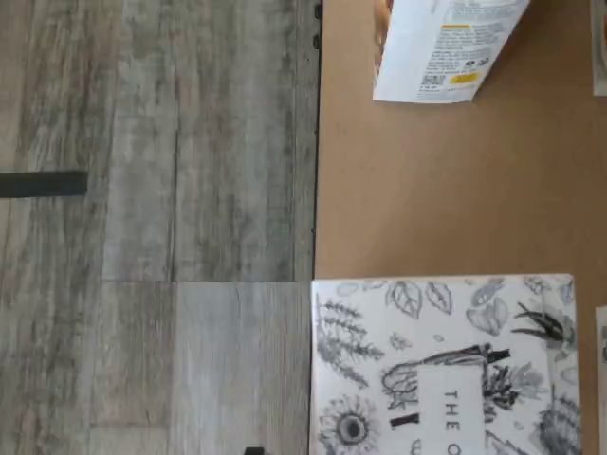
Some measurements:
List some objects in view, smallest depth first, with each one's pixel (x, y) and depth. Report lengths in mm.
white illustrated box: [448, 365]; 134 mm
white illustrated box: [430, 51]; 273 mm

